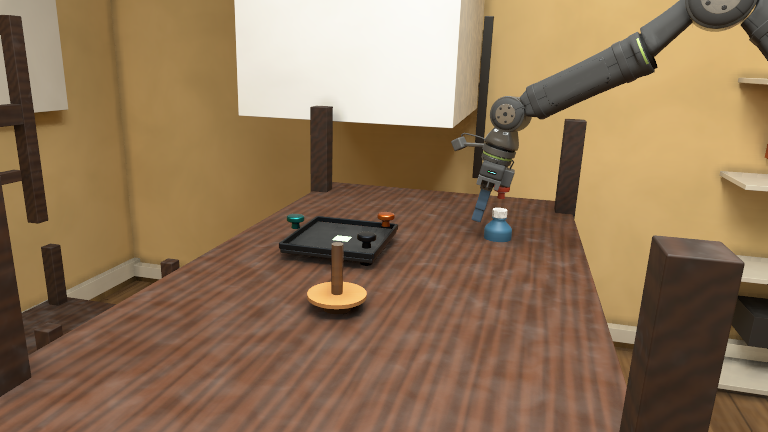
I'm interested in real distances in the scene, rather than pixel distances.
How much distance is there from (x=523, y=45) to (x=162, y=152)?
69.14 inches

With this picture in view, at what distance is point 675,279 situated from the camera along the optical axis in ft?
1.290

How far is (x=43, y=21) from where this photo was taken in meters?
2.136

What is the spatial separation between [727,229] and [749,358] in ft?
1.764

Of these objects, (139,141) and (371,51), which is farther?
(139,141)

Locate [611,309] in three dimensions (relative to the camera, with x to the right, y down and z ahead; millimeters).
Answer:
(975, 401, 2376)

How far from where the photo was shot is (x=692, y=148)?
2143mm

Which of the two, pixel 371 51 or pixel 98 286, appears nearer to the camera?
pixel 371 51

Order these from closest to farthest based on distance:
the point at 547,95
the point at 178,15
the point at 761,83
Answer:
the point at 547,95
the point at 761,83
the point at 178,15

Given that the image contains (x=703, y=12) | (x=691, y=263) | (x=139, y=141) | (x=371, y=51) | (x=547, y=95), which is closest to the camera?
(x=691, y=263)

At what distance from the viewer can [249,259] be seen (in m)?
1.040

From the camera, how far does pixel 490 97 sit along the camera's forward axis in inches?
89.64

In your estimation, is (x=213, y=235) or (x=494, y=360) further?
(x=213, y=235)

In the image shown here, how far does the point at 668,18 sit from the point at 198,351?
36.08 inches

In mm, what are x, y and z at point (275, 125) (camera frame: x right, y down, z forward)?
(-496, -414, 2536)

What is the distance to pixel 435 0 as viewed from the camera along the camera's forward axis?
145.8 cm

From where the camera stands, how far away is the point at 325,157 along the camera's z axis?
1.563 m

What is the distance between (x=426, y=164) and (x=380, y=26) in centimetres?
96.9

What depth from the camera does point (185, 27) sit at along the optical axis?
252.2 cm

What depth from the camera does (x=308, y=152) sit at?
8.303 ft

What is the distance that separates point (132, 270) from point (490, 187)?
2304mm

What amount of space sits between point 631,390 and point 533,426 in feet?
0.518

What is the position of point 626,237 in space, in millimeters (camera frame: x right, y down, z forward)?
(1000, 89, 2286)
